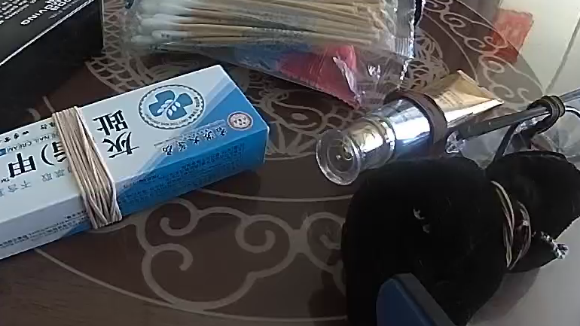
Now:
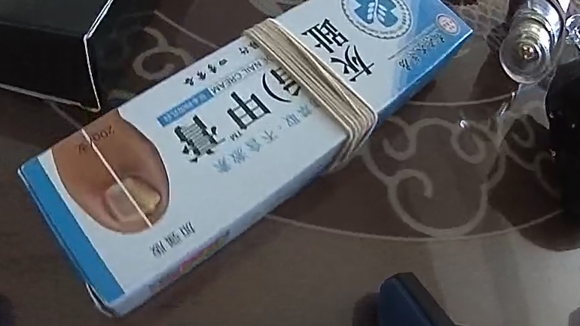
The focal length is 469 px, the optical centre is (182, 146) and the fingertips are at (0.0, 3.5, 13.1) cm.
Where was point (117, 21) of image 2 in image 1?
out of view
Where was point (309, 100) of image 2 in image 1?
[67, 166]
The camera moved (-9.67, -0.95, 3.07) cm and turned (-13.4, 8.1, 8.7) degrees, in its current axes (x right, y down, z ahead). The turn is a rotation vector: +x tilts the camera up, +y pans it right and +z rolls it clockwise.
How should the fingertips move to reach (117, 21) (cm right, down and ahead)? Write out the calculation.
Same point in image 1: out of view, so can't triangulate
Estimated depth ≈ 14.0 cm
Right of the camera ≈ -2.0 cm
Down from the camera ≈ -3.9 cm
Offset = (right, down, depth) − fingertips = (-2.0, -3.9, 14.0) − (0.0, 3.5, 13.1) = (-2.0, -7.4, 0.9) cm
Between the fingers? no
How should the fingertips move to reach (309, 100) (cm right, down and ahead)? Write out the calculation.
Same point in image 1: (67, 166)
Lens distortion: small
Without the rotation = (67, 166) rotated by (13.4, -8.1, -8.7) degrees = (-12, 78)
Parallax in x = -12 − 309 = -321 px
Pixels from centre = -12 − 182 = -194 px
Depth = (focal length × move right − pixels from centre × move ahead) ÷ parallax = (469 × (-9.67) − (-194) × 3.07) ÷ (-321) = (-4535.23 − (-595.58)) ÷ (-321) = -3939.65 ÷ (-321) = 12.3 cm
Right of the camera ≈ 3.5 cm
Down from the camera ≈ -1.3 cm
Offset = (right, down, depth) − fingertips = (3.5, -1.3, 12.3) − (0.0, 3.5, 13.1) = (3.5, -4.8, -0.8) cm
Between the fingers? no
